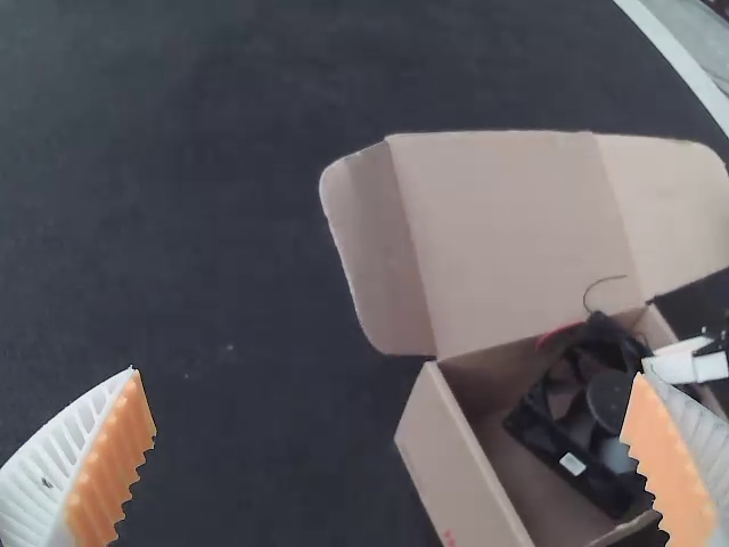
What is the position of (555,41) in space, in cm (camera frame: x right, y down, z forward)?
(21.7, -32.5, 75.8)

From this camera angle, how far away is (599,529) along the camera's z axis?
0.380 metres

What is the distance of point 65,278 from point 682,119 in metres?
0.752

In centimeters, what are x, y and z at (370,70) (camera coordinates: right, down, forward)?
(-2.3, -21.8, 60.7)

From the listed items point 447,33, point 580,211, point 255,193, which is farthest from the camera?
point 447,33

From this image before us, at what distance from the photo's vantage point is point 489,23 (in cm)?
73.5

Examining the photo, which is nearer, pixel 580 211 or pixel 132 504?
pixel 132 504

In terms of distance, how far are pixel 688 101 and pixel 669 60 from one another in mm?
113

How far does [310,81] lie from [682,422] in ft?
1.758

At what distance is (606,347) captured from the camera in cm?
36.0

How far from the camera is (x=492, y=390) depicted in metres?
0.381

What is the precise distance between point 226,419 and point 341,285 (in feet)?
0.436

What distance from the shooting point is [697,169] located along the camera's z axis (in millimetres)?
363

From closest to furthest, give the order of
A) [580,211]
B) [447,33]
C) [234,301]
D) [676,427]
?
[676,427], [580,211], [234,301], [447,33]

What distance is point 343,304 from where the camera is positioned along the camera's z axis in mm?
441

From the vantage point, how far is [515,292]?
0.338 meters

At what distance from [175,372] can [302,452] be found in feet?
0.315

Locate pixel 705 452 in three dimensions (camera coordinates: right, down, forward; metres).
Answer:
(0.056, 0.030, 0.096)

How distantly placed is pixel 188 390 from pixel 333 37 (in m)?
0.423

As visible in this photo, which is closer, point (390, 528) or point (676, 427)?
point (676, 427)

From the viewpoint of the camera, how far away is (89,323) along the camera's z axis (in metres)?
0.379

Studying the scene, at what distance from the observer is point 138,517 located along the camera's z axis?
0.318 m

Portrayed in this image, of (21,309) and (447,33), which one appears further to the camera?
(447,33)
